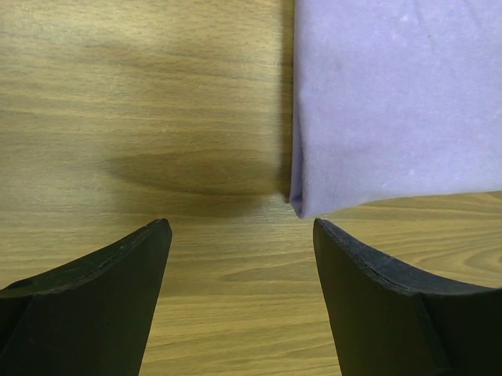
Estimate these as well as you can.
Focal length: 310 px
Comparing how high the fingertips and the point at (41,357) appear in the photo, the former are higher.
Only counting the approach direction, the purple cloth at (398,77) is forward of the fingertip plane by 0.066m.
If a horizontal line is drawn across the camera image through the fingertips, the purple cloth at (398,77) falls above it.
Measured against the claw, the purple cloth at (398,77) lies right.
